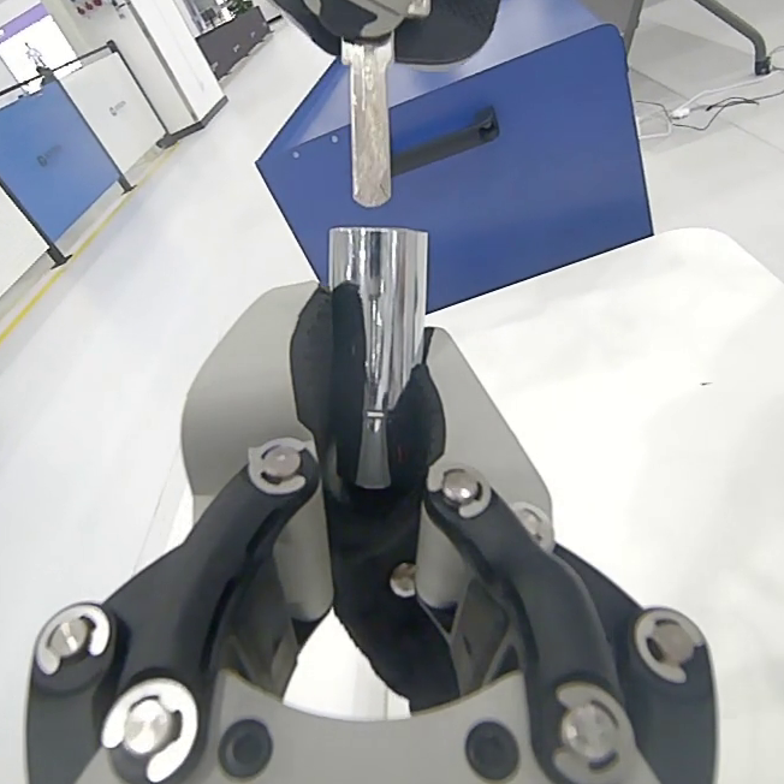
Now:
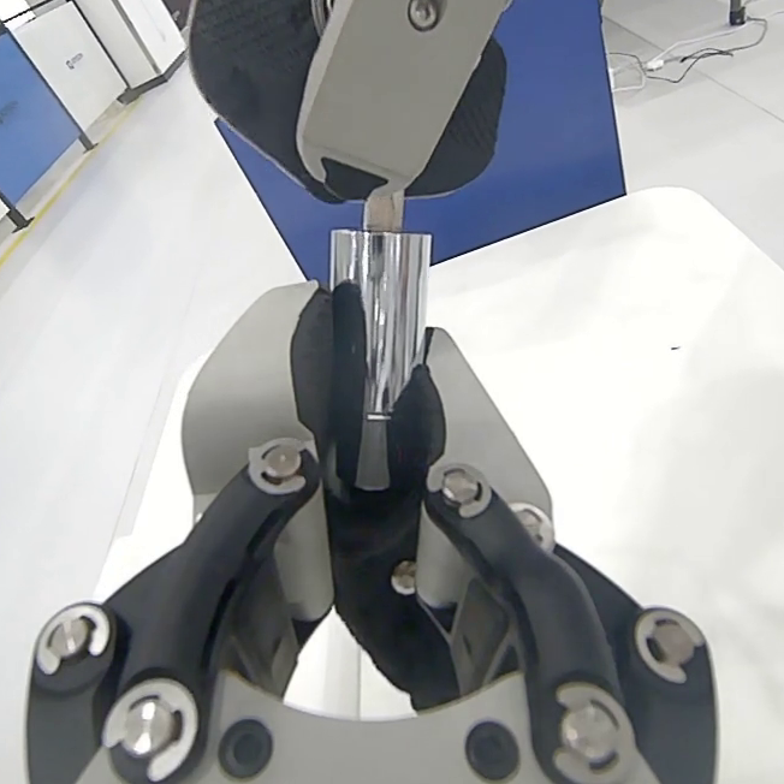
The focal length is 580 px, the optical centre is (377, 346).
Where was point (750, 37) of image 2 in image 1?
[776, 86]
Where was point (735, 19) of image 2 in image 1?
[760, 69]
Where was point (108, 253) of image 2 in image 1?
[142, 289]
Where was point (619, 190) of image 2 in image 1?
[646, 231]
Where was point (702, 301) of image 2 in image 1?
[728, 336]
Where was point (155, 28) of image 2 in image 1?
[195, 78]
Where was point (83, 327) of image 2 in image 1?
[114, 360]
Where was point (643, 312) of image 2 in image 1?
[669, 346]
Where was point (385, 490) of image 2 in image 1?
moved
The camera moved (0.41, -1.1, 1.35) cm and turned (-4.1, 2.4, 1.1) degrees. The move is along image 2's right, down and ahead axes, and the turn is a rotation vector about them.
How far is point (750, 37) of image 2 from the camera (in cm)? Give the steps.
Same point in image 1: (776, 86)
Lens distortion: too large to triangulate
Depth ≈ 205.7 cm
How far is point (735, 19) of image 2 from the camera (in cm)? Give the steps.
Same point in image 1: (760, 69)
Lens distortion: too large to triangulate
Depth ≈ 215.8 cm
